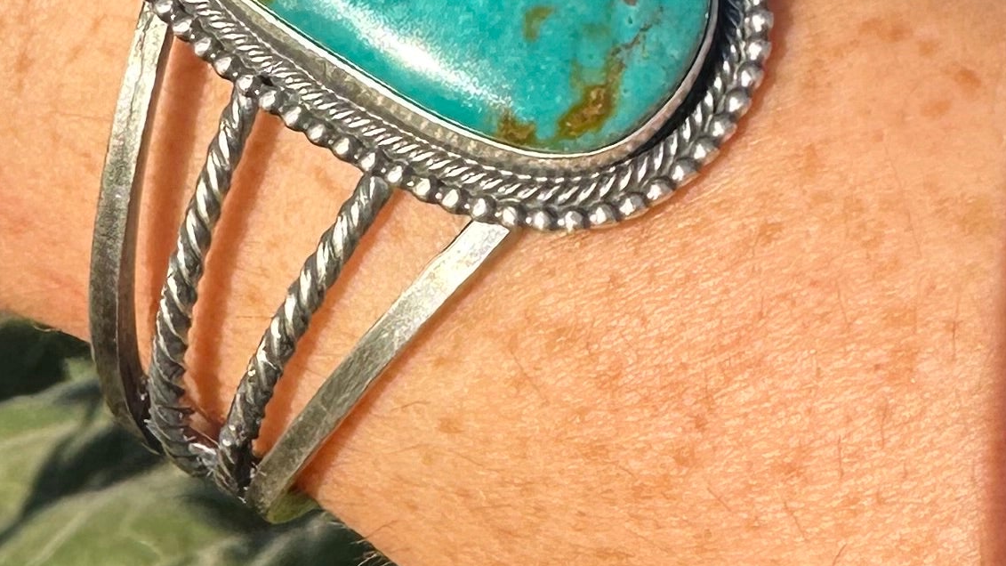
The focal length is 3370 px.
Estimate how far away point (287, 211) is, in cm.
21.3
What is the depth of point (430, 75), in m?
0.201
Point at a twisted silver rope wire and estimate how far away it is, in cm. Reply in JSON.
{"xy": [187, 284], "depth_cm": 21.3}
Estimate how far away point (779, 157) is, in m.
0.199
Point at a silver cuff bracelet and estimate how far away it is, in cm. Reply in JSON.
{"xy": [420, 4], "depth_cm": 20.2}
